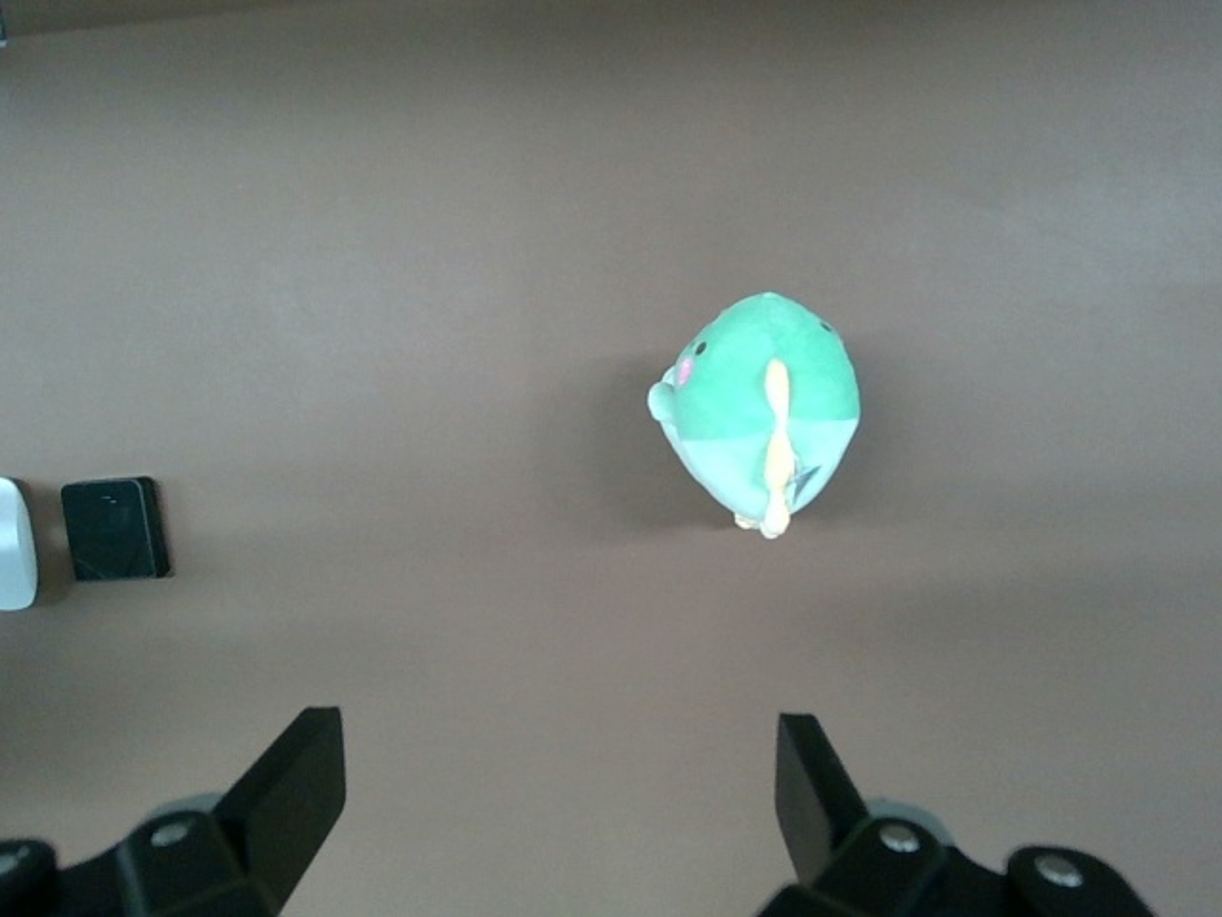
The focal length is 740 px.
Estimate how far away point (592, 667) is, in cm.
59.7
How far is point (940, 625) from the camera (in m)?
0.571
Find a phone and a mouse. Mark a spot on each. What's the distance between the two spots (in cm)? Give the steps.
Phone: pixel (115, 528), depth ≈ 60.1 cm
Mouse: pixel (16, 545), depth ≈ 59.7 cm
Gap across the image ≈ 8.0 cm
Depth gap = 60.1 - 59.7 = 0.4 cm
Total distance = √(gap across the image² + depth gap²) = √(8.0² + 0.4²) = 8.0 cm
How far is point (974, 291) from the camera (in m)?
0.539
